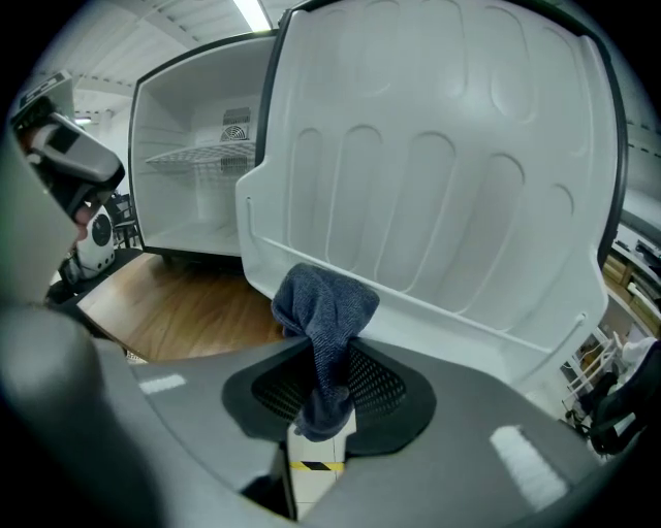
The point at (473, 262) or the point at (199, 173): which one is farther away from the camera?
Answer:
the point at (199, 173)
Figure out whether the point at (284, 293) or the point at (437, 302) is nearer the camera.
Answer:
the point at (284, 293)
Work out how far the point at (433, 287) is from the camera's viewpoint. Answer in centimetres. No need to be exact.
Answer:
13 cm
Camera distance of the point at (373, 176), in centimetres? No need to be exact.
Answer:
12 cm
